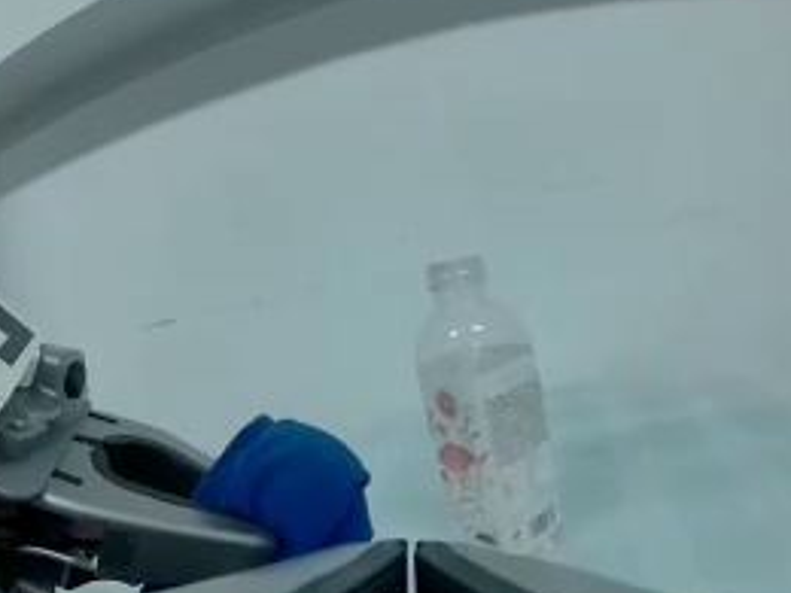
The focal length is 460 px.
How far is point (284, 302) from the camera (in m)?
0.715
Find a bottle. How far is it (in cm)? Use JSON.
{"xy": [476, 351], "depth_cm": 29.3}
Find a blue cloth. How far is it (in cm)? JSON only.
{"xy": [281, 475], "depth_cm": 18.8}
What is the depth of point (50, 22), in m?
0.529
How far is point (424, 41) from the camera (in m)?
0.640
